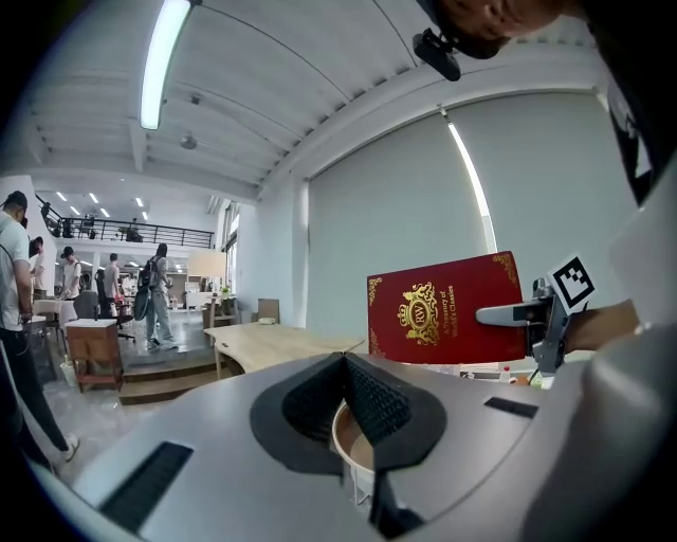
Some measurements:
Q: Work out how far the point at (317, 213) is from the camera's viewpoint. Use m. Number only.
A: 1.770
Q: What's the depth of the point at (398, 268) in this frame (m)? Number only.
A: 1.193
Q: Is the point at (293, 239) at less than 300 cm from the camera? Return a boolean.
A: true
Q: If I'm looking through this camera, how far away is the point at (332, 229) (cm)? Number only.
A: 162.3
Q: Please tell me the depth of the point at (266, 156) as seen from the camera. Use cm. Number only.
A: 174.8
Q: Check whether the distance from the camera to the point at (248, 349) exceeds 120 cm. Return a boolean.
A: false
